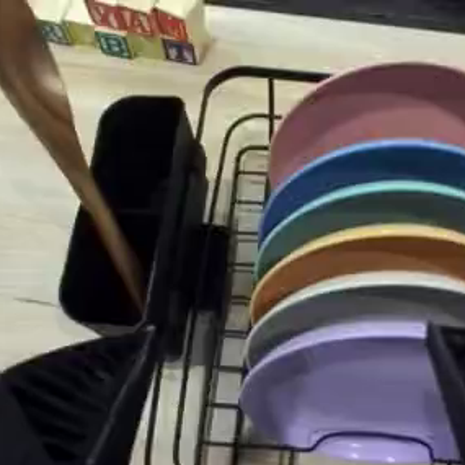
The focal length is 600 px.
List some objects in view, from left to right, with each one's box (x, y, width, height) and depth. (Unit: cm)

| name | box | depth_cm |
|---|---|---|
| black utensil holder | [59, 96, 148, 261] | 43.5 |
| wooden alphabet block | [96, 29, 38, 30] | 53.8 |
| wooden alphabet block | [127, 33, 39, 27] | 53.8 |
| wooden alphabet block | [155, 8, 33, 33] | 50.8 |
| wooden alphabet block | [162, 39, 35, 26] | 53.5 |
| purple plate | [240, 321, 218, 142] | 37.4 |

